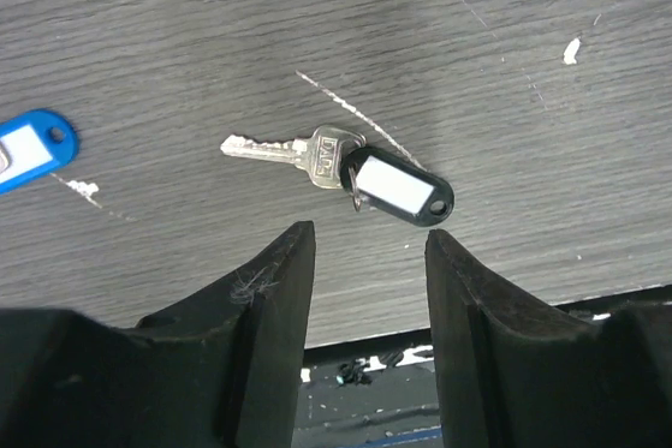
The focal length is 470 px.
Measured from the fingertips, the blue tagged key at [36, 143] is 12.5 centimeters away.
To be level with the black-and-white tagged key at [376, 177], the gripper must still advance 3.3 centimeters.
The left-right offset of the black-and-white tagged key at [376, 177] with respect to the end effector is 0.3 centimeters right.
